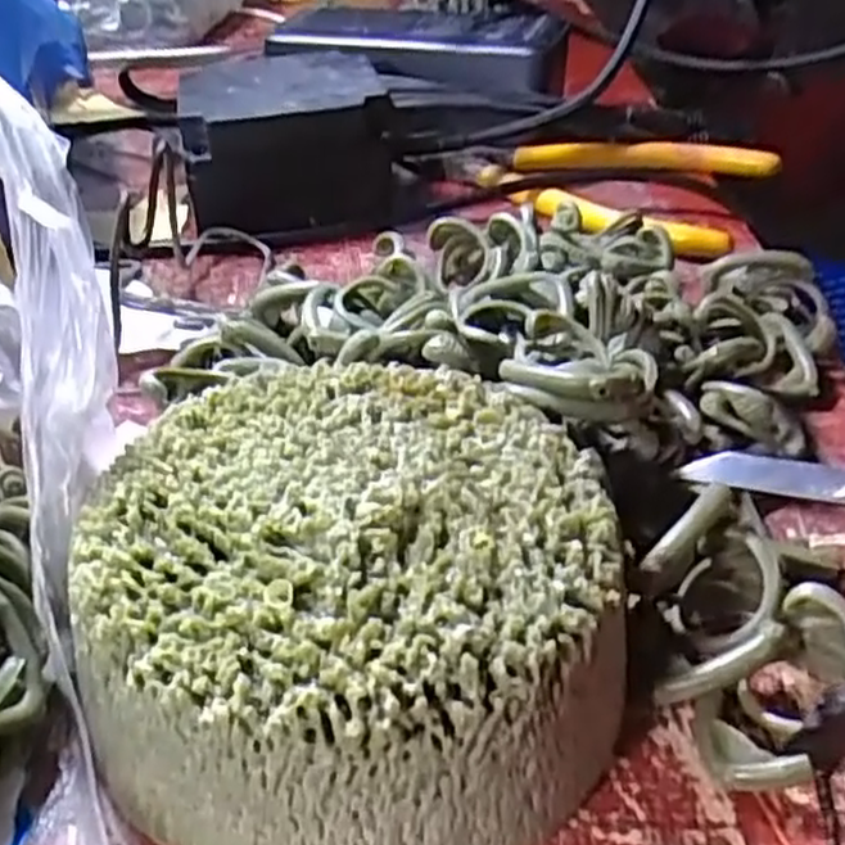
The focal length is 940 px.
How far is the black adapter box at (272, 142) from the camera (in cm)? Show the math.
Endpoints: (178, 129), (392, 129)
Real size ≈ 8.6 cm
Apparent size = 392 - 178 = 214 px
Distance from the camera = focal length * real size / apparent size = 940 * 8.6 / 214 = 37.8 cm
